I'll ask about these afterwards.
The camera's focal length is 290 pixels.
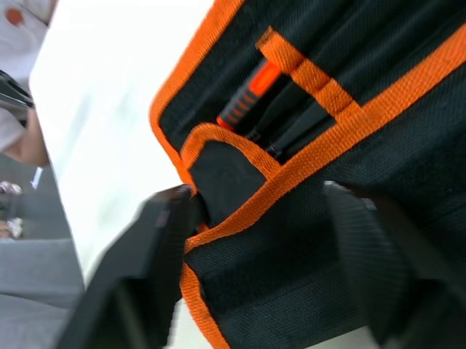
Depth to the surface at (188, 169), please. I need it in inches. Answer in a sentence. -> Measured from the camera, the surface at (188, 169) is 6.2 inches away.
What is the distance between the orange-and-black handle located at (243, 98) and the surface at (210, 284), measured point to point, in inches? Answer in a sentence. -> The orange-and-black handle located at (243, 98) and the surface at (210, 284) sit about 3.4 inches from each other.
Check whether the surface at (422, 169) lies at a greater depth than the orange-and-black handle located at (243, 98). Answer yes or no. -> No.
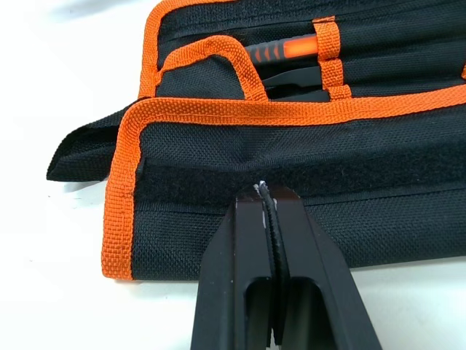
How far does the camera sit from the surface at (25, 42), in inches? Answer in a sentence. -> Looking through the camera, the surface at (25, 42) is about 7.4 inches away.
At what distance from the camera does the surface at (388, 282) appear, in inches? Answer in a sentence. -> The surface at (388, 282) has a depth from the camera of 3.5 inches.
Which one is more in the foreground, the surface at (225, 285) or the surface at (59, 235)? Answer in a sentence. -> Between the surface at (225, 285) and the surface at (59, 235), the lens is nearest to the surface at (225, 285).
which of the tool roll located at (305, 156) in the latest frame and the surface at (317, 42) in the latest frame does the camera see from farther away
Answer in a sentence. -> Between the tool roll located at (305, 156) in the latest frame and the surface at (317, 42) in the latest frame, the one lying at greater depth is the surface at (317, 42) in the latest frame.
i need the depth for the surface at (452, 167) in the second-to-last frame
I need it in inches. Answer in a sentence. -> The surface at (452, 167) in the second-to-last frame appears at a camera distance of 3.1 inches.
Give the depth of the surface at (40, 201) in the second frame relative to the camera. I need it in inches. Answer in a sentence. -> The range from the camera to the surface at (40, 201) in the second frame is 4.6 inches.
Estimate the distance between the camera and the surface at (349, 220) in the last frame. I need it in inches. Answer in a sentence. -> The surface at (349, 220) in the last frame has a depth from the camera of 3.8 inches.
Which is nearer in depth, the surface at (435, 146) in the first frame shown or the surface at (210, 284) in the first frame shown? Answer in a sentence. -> When the surface at (435, 146) in the first frame shown and the surface at (210, 284) in the first frame shown are compared by distance to the camera, the closer is the surface at (435, 146) in the first frame shown.
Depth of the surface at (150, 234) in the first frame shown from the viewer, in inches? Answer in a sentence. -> The surface at (150, 234) in the first frame shown appears at a camera distance of 2.7 inches.
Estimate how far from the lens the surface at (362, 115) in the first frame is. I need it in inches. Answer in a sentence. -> The surface at (362, 115) in the first frame is at a depth of 3.7 inches.
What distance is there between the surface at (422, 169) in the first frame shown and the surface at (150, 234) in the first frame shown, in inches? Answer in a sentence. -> The 3D distance between the surface at (422, 169) in the first frame shown and the surface at (150, 234) in the first frame shown comes to 3.1 inches.
